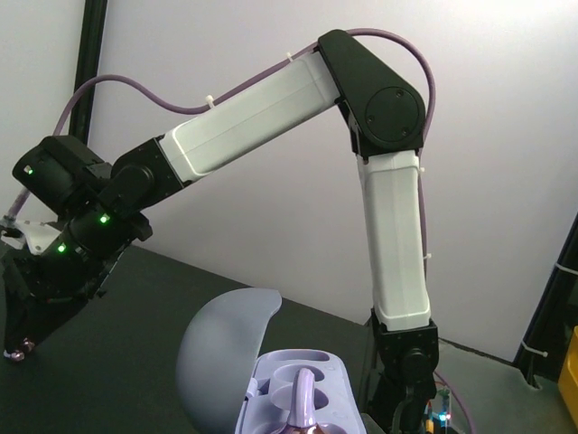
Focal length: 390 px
1. Estimate how far point (211,84) lies from point (470,216) in the physical scene. Use centimetres. Leave out the unit.
57.2
2. Where along the depth axis is point (211,84), counting from the camera (centimetres)? Leave out the unit.
80.9
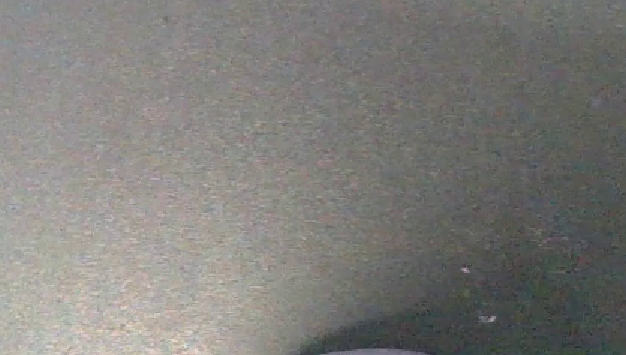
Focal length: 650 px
3. Estimate how far point (241,225) lies from point (14,316) in the physical scene. Use centimetres. Leave out the unit.
6.7
4. Where along the depth axis is point (361,223), counting from the camera (centimetres)? Leave out the unit.
13.4
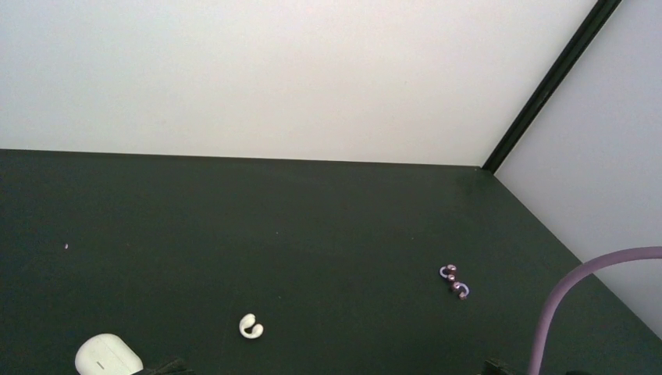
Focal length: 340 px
5. Estimate how far point (368,350) lies from point (0,244) in the physical scene. Use centimetres. Leave out the unit.
45.8
6. Where along the depth axis is point (403,350), counting from the camera (centimetres)? Leave out the unit.
44.2
